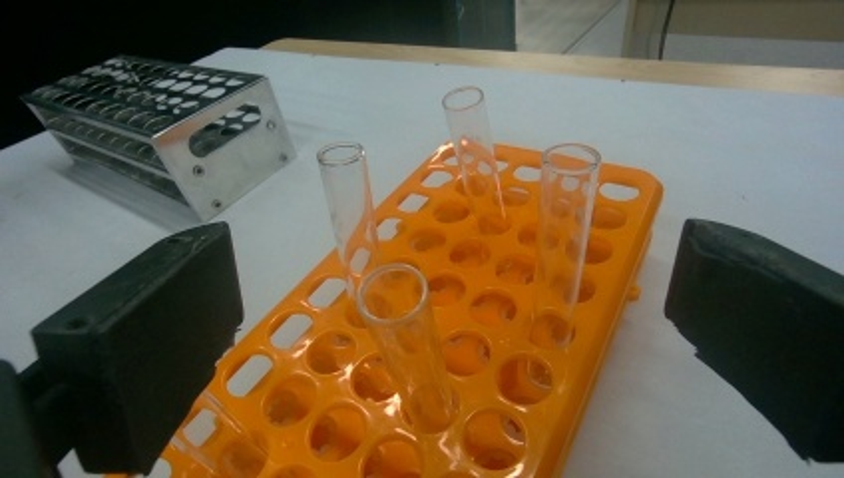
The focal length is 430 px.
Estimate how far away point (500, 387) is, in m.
0.143
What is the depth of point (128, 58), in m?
0.435
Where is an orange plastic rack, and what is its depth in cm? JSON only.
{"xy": [305, 399], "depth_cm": 15.5}
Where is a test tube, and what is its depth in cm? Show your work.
Pixel: (464, 104)
Edge pixels: (461, 164), (494, 156)
Apparent size = √((494 - 461)² + (164 - 156)²) = 34 px
Real size ≈ 1.3 cm
Distance = focal length × real size / apparent size = 430 × 1.3 / 34 = 16.4 cm
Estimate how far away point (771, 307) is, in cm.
6.4
